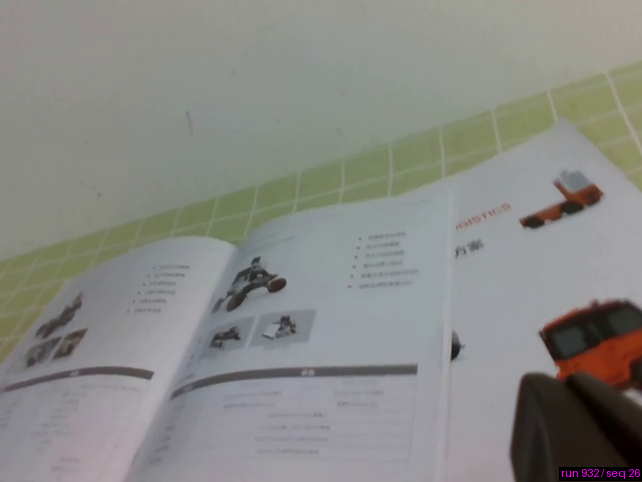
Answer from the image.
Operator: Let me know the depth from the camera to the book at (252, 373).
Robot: approximately 15.6 inches
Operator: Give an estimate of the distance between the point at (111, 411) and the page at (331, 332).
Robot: approximately 6.5 inches
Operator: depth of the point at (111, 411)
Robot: approximately 16.9 inches
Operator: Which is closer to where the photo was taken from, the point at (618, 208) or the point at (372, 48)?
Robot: the point at (618, 208)
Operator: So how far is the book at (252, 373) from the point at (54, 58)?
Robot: approximately 14.0 inches
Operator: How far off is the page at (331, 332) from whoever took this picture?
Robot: approximately 15.7 inches
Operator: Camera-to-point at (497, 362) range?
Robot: approximately 13.3 inches
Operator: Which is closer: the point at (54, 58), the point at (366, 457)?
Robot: the point at (366, 457)
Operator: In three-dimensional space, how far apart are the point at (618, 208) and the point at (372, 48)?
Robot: approximately 8.9 inches
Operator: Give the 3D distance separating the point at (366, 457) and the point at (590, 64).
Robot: approximately 13.9 inches
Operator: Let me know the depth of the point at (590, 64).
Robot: approximately 18.9 inches
